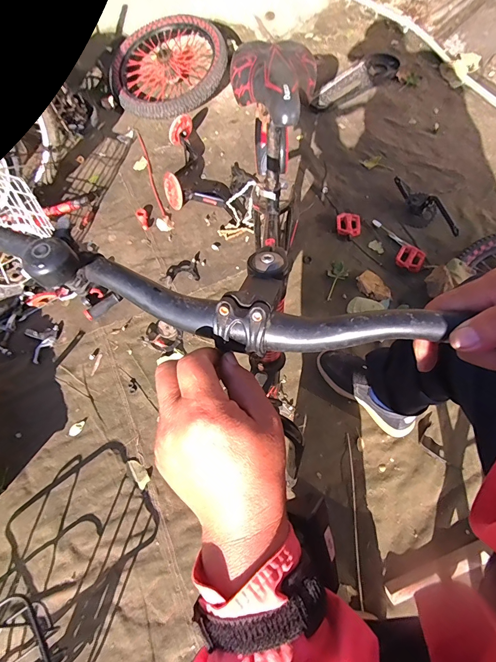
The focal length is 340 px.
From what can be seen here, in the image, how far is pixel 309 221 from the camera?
1.11 m

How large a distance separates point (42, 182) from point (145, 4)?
1.19 meters

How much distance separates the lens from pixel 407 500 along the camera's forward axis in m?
0.69

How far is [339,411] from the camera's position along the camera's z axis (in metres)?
0.80

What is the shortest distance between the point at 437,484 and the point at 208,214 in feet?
3.30

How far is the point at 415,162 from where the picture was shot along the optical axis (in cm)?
122.2

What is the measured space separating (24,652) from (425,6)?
105.36 inches

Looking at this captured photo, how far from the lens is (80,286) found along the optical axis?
27.6 cm

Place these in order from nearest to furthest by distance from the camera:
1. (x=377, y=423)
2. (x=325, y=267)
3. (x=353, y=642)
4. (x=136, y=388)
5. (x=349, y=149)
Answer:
(x=353, y=642) < (x=377, y=423) < (x=136, y=388) < (x=325, y=267) < (x=349, y=149)

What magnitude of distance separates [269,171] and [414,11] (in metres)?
1.72

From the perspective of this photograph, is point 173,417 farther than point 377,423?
No

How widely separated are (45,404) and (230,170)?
0.96m

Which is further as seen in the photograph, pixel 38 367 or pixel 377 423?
pixel 38 367

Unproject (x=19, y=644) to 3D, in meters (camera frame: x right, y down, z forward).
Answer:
(-0.433, 0.598, 0.619)

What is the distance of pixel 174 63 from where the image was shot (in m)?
1.43

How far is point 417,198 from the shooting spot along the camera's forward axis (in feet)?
3.57

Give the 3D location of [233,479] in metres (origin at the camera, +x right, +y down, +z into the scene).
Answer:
(-0.009, 0.094, 0.208)

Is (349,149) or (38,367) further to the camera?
(349,149)

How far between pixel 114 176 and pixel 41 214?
1.156 ft

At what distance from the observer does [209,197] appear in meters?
1.14

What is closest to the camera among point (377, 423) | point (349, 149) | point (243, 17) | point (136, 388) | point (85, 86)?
point (377, 423)

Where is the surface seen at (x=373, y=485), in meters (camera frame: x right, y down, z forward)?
(0.276, 0.342, 0.708)

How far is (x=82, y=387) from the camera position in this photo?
0.88 m
